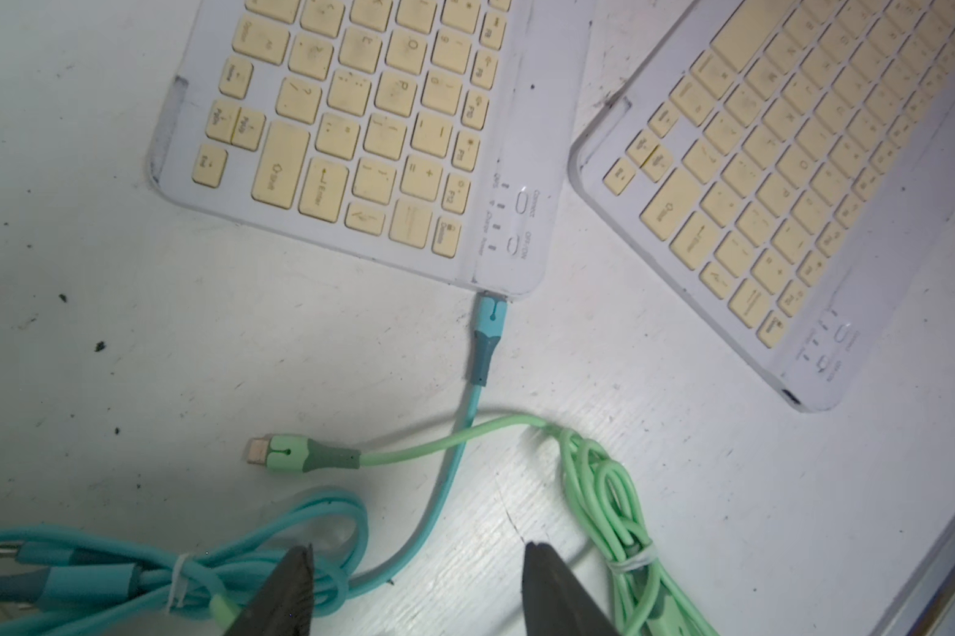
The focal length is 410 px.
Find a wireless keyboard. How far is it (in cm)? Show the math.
Position in the image: (367, 122)
Endpoints: (183, 61), (570, 137)
Size in pixels = sqrt((570 - 183)^2 + (137 - 61)^2) = 394 px
True size ≈ 15.0 cm
Depth = focal length * true size / size in pixels = 410 * 15.0 / 394 = 15.6 cm
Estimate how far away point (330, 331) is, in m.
0.151
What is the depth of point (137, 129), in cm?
14.8
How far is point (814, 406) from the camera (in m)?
0.170
